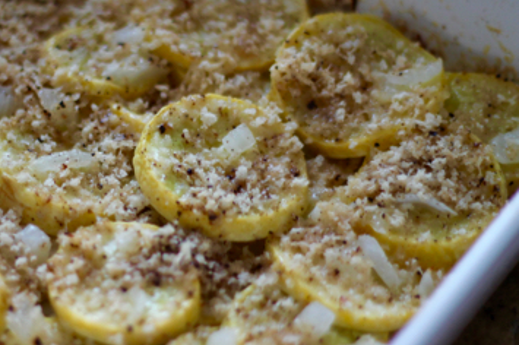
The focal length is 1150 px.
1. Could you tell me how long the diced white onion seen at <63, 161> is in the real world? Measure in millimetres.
Maybe 17 mm.
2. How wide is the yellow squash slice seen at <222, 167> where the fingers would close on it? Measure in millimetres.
About 47 mm.
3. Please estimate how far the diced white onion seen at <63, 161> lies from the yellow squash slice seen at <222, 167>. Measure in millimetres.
About 43 mm apart.
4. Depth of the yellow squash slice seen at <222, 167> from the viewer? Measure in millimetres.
307 mm, roughly.
